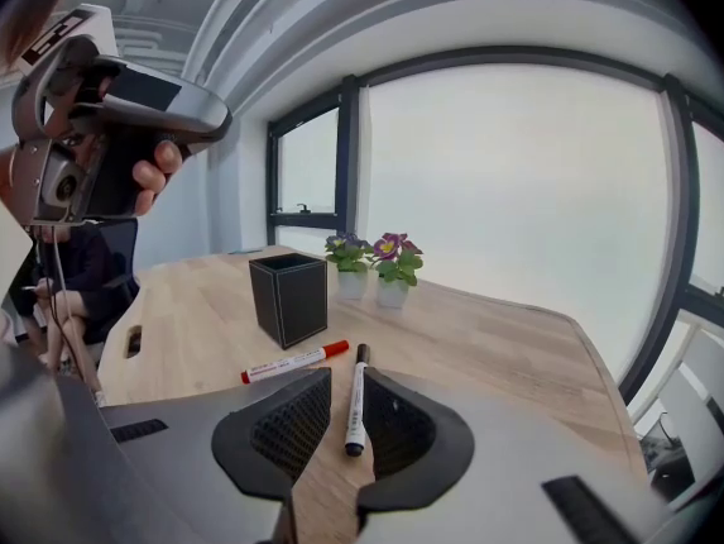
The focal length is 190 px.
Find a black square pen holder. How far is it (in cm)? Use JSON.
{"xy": [289, 300], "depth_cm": 24.4}
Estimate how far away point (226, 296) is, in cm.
41.2
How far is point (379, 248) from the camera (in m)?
0.37
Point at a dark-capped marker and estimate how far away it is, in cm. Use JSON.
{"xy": [355, 400], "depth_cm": 17.0}
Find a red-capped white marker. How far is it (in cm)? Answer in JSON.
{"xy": [295, 363], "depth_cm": 21.7}
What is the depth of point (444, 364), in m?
0.23
